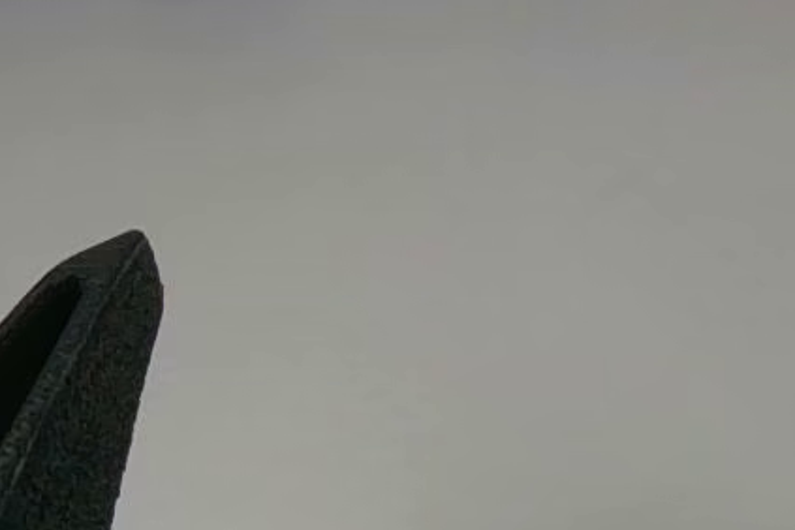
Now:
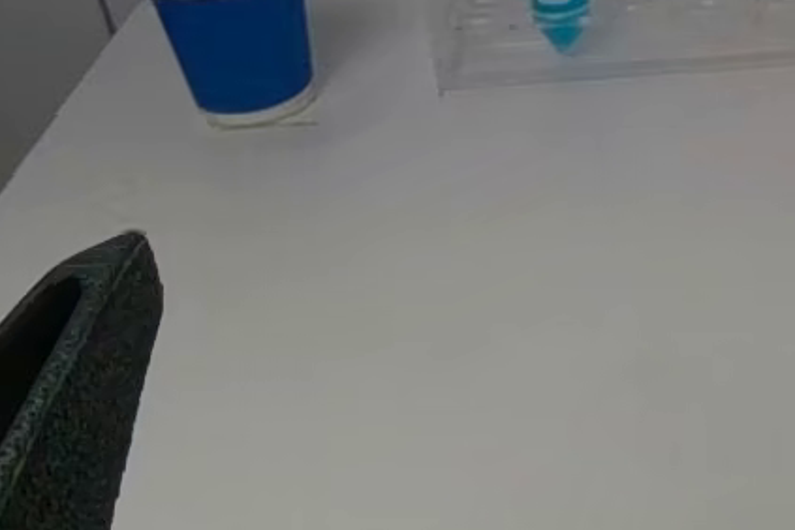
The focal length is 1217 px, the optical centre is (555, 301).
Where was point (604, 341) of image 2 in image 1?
[575, 174]
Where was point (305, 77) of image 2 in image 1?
out of view
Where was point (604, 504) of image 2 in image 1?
[567, 352]
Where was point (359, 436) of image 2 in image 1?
[285, 264]
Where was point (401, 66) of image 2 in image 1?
out of view
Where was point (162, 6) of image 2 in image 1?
out of view
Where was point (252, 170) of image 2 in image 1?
out of view
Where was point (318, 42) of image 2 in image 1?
out of view
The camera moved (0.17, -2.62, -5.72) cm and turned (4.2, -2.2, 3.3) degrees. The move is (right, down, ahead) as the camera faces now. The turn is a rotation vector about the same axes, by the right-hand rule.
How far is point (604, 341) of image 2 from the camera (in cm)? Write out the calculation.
In image 1: (575, 174)
Lens distortion: small
Without the rotation = (575, 174) rotated by (-4.2, 2.2, -3.3) degrees = (617, 261)
Shift in y = 261 − 341 = -80 px
Pixels from centre = 261 − 301 = -40 px
Depth = (focal length × move down − pixels from centre × move ahead) ÷ shift = (1217 × (-2.62) − (-40) × (-5.72)) ÷ (-80) = (-3188.54 − 228.8) ÷ (-80) = -3417.34 ÷ (-80) = 42.7 cm
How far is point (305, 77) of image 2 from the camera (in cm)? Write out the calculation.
In image 1: out of view, so can't triangulate
Estimated depth ≈ 58.7 cm
